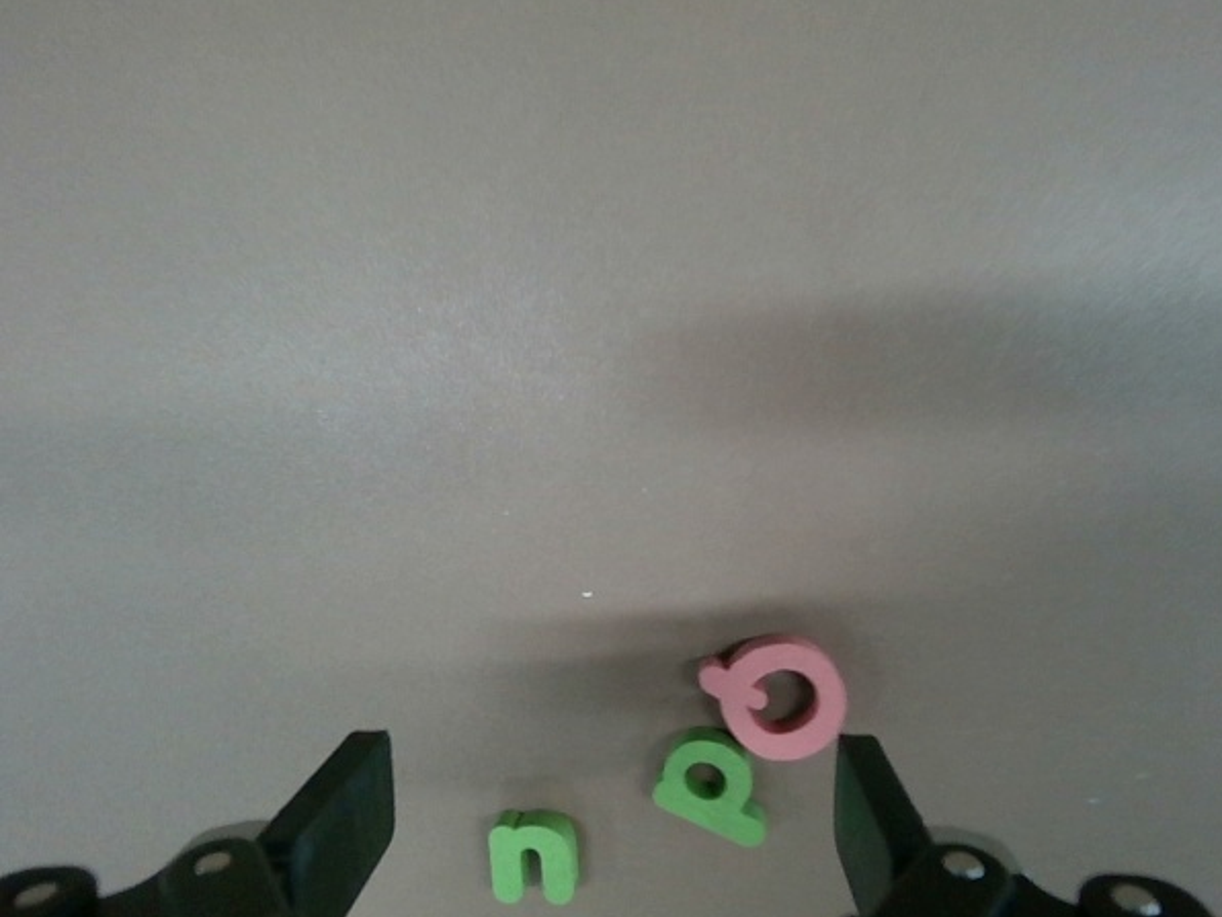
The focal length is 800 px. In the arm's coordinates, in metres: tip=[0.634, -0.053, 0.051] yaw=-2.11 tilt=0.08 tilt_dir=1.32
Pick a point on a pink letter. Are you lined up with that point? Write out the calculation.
Pink letter: pixel (780, 700)
Going straight down, the gripper lands at: (640, 684)
Offset right in the image ≈ 0.038 m
Offset up in the image ≈ -0.004 m
Image right, in the arm's axes = (cos(yaw), sin(yaw)) = (cos(-2.11), sin(-2.11)) = (-0.513, -0.858)
Image up, in the arm's axes = (-sin(yaw), cos(yaw)) = (0.858, -0.513)
Move = offset right × image right + offset up × image up = 0.038 × (-0.513, -0.858) + (-0.004) × (0.858, -0.513) = (-0.023, -0.031) m
Target = tip + move = (0.634, -0.053) + (-0.023, -0.031) = (0.611, -0.084) m
Distance to move = √((-0.023)² + (-0.031)²) = 0.039 m
Lined up (within 0.02 m)? 0.039 ≥ 0.02, so no
